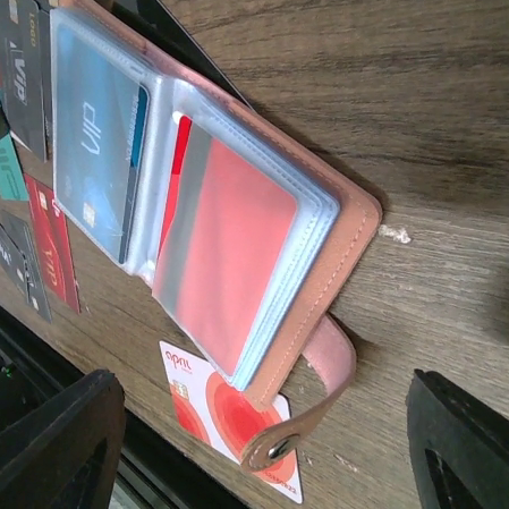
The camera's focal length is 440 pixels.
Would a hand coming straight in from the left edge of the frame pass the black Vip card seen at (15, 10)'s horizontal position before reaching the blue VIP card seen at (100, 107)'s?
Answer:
yes
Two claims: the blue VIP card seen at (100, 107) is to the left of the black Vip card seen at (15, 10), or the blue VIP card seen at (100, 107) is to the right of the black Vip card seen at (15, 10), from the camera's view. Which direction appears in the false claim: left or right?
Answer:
left
